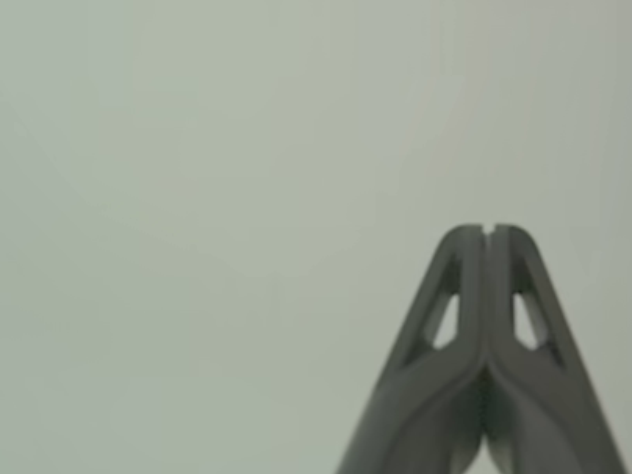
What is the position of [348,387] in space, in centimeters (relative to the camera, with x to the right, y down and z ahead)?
(2.9, 13.6, 70.5)

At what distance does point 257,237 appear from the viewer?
0.650 metres

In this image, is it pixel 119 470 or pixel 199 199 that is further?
pixel 119 470

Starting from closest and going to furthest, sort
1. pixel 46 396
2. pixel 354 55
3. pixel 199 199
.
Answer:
pixel 354 55
pixel 199 199
pixel 46 396

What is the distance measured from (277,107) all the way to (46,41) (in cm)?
16.7

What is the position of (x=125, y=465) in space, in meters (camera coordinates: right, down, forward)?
(-0.177, 0.217, 0.791)

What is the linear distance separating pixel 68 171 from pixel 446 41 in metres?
0.311

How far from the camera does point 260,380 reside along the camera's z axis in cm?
72.1

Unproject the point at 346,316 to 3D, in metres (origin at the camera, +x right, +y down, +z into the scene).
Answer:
(0.026, 0.069, 0.674)

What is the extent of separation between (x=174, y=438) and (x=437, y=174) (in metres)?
0.368

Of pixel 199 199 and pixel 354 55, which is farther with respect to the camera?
pixel 199 199

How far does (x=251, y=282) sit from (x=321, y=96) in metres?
0.179

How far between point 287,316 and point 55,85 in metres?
0.256

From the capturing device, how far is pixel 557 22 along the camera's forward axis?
0.523 meters

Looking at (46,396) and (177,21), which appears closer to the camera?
(177,21)

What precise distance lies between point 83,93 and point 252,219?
154 millimetres

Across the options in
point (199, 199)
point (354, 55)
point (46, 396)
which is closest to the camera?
point (354, 55)

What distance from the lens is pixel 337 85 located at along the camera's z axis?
0.574 metres

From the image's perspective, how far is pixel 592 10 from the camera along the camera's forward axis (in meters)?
0.514

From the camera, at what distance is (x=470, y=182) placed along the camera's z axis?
59.6 centimetres

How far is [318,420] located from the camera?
2.411 feet

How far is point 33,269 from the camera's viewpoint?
2.270 ft

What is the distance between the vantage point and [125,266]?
0.680m
